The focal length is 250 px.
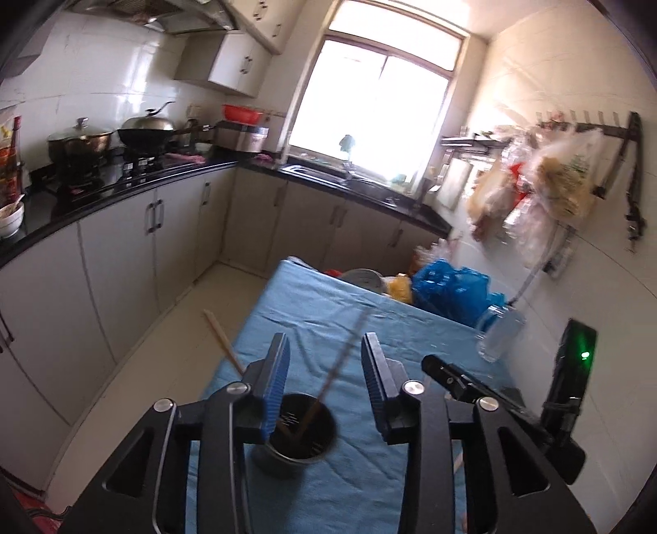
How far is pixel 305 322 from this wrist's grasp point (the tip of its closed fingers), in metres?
0.36

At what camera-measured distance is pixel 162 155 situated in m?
0.94

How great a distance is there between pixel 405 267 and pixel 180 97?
1.91 metres

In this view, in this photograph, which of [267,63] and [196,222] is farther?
[267,63]

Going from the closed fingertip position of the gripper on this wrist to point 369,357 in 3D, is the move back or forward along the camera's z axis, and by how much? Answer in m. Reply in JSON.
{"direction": "back", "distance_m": 0.034}

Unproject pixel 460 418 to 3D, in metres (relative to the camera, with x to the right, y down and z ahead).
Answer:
(0.042, 0.044, 0.061)

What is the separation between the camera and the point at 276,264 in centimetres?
172.9

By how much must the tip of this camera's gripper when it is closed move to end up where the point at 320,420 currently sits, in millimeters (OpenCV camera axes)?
(-6, 121, 107)

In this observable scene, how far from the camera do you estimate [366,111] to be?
171.5cm

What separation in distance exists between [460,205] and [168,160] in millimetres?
1709

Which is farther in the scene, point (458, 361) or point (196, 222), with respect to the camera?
point (196, 222)

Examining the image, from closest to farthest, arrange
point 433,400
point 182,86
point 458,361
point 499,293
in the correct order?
point 433,400, point 458,361, point 499,293, point 182,86

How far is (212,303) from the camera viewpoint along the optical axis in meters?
1.39

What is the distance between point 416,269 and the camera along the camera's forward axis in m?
1.35

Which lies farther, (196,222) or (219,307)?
(219,307)

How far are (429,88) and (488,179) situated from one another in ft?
3.91

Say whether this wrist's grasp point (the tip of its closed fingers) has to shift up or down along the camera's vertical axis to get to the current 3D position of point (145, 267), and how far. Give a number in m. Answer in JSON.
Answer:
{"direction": "up", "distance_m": 0.067}

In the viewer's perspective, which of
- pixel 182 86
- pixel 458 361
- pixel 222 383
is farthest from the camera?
pixel 182 86

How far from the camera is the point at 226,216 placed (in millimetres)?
1583

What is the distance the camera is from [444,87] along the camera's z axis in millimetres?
1501

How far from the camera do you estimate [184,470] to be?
0.05 m

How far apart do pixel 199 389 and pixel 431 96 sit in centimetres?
250.5

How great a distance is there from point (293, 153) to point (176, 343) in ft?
5.53

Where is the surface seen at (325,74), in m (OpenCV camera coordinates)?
(-0.005, -1.659, 1.603)

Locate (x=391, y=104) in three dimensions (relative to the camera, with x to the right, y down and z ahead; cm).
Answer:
(52.3, -137.8, 165.2)

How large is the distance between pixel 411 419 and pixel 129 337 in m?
1.22

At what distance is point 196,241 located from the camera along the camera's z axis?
1.29 m
